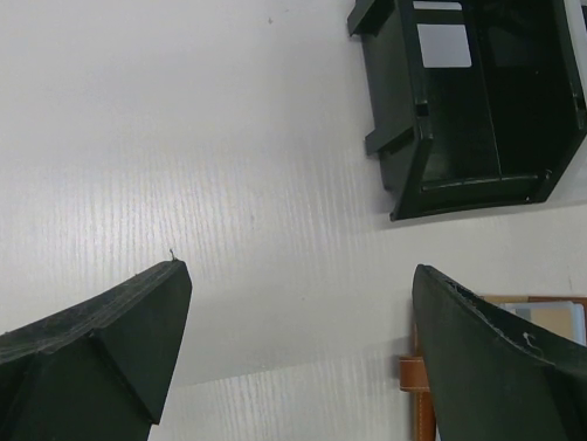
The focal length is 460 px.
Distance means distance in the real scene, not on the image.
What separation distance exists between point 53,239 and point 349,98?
0.212 meters

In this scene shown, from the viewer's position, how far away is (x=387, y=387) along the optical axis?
1.011 feet

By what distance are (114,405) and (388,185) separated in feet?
0.809

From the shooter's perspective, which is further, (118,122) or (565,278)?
(565,278)

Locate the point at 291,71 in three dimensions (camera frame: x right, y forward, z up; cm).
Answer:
(-0.1, 31.9, 10.3)

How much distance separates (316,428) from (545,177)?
0.225 metres

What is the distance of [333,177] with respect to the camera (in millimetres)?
316

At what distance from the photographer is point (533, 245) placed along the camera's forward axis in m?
0.344

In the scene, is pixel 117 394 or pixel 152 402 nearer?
pixel 117 394

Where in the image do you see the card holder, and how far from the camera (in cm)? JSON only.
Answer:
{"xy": [554, 315], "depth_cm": 33.4}

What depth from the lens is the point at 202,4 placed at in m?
0.313

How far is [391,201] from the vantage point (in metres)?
0.323

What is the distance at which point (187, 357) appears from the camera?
28.4cm

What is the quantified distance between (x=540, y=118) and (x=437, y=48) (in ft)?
0.306

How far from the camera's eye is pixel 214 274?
29.3 centimetres

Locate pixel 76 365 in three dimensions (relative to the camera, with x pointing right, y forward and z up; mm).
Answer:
(-38, 82, -26)

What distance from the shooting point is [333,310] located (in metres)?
0.306

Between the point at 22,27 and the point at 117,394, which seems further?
the point at 22,27
